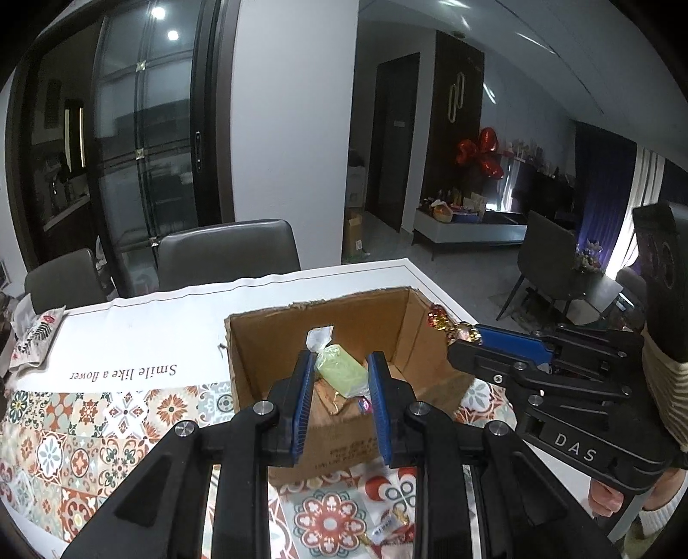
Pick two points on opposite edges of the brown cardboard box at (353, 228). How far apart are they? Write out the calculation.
Physical span ~ 28.4 cm
Edge pixels: (353, 210), (353, 256)
Apparent span = 256 - 210 = 46 px
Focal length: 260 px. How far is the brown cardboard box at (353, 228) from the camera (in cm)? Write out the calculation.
Distance from the camera = focal length * physical span / apparent span = 260 * 28.4 / 46 = 160.5 cm
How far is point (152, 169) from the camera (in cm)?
100.8
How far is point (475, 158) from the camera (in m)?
2.172
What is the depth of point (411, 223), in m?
2.699
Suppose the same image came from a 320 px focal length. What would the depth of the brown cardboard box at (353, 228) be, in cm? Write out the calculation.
Distance from the camera = focal length * physical span / apparent span = 320 * 28.4 / 46 = 197.6 cm
